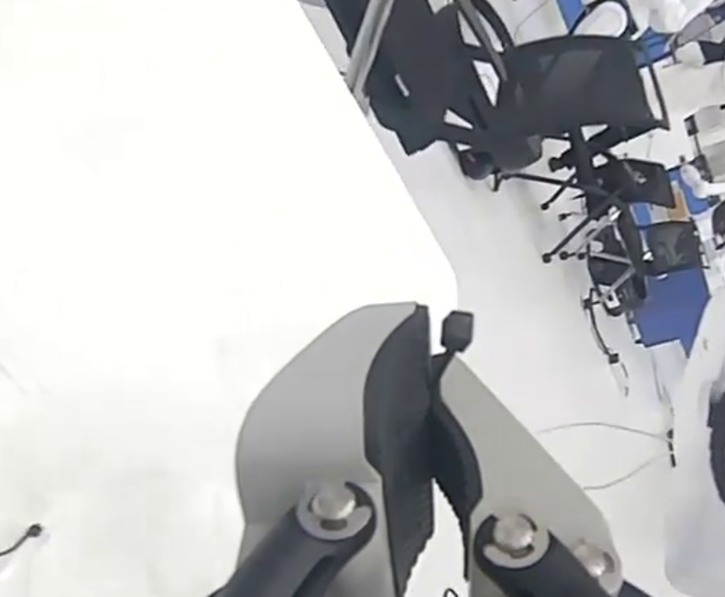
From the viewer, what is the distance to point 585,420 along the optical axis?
11.813 ft

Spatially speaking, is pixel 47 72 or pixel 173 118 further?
pixel 173 118

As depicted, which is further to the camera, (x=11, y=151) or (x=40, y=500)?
(x=11, y=151)

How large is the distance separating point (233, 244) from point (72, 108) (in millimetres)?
118

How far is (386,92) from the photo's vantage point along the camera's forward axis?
1.212 metres

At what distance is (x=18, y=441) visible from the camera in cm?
27.2

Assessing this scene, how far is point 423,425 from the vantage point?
11.1cm

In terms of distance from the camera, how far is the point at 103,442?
0.303 metres

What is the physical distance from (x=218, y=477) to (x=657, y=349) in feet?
17.730

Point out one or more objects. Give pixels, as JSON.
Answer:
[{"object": "zip tie", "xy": [455, 330]}]

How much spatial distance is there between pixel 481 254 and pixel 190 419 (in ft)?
9.252

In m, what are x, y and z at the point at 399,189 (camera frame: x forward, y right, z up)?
(0.680, 0.039, 0.110)

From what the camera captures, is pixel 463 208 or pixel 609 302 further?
pixel 609 302

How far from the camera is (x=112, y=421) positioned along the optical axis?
0.311m

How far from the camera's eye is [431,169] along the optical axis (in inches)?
113.59

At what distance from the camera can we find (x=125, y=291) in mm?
344

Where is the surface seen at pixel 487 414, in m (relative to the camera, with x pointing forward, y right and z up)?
(0.105, 0.020, -0.019)

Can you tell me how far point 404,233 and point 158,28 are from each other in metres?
0.297
